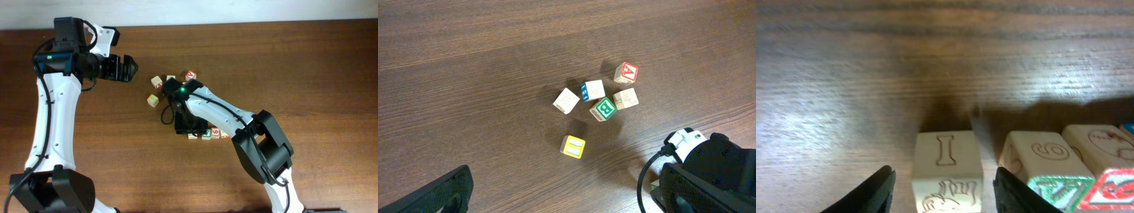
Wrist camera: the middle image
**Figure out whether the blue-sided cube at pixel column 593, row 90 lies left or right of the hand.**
right

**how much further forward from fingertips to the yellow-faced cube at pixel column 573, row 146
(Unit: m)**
0.177 metres

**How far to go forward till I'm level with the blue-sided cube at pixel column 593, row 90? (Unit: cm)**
23.8 centimetres

